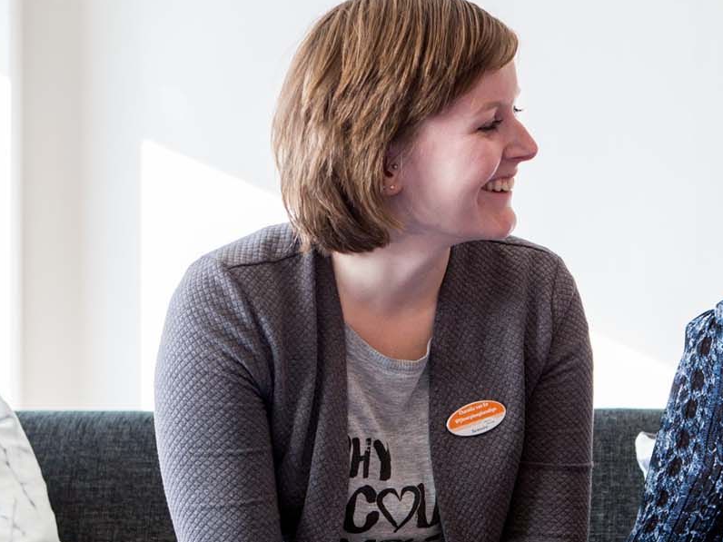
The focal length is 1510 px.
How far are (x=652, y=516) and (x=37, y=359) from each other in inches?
65.4

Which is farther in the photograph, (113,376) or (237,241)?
(113,376)

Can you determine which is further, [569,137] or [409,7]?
[569,137]

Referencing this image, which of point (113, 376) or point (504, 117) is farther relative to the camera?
point (113, 376)

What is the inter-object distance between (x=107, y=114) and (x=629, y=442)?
133 centimetres

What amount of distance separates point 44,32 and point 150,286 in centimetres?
50

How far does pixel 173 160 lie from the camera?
288 cm

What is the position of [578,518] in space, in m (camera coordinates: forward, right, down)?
(1.53, 0.22, 0.26)

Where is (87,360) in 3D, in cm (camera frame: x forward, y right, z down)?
(289, -50, 17)

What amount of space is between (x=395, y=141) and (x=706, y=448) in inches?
17.1

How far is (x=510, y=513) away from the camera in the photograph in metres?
1.55

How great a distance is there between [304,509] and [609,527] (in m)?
0.63

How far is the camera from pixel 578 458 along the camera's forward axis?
1.54 metres

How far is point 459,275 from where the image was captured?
156 cm

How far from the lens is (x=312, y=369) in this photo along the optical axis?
1462mm

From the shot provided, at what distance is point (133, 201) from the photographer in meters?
2.89

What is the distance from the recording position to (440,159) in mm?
1440

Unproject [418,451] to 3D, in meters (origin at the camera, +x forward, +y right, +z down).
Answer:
(1.50, 0.06, 0.18)

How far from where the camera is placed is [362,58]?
4.72 feet

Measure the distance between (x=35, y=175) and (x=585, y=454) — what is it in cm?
162

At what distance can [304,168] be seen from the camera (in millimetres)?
1456
